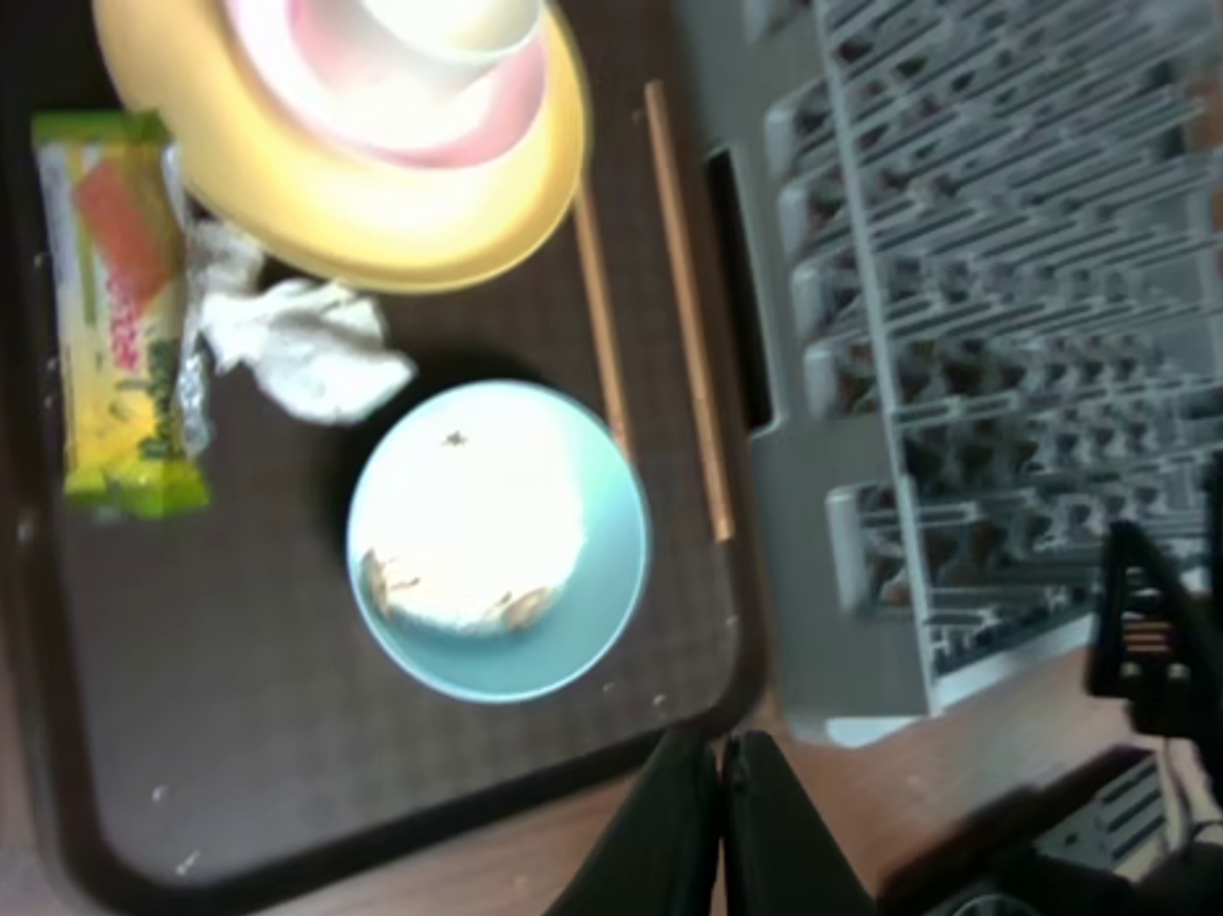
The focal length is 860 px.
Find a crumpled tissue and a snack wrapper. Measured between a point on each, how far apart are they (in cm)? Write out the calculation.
Crumpled tissue: pixel (303, 347), depth ≈ 30.4 cm
Snack wrapper: pixel (122, 303), depth ≈ 28.5 cm
Offset across the image ≈ 5.4 cm
Depth offset = 30.4 - 28.5 = 1.9 cm
Distance = sqrt(offset across the image^2 + depth offset^2) = sqrt(5.4^2 + 1.9^2) = 5.7 cm
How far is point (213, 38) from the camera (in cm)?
31.6
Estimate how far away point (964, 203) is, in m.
0.55
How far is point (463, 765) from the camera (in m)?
0.34
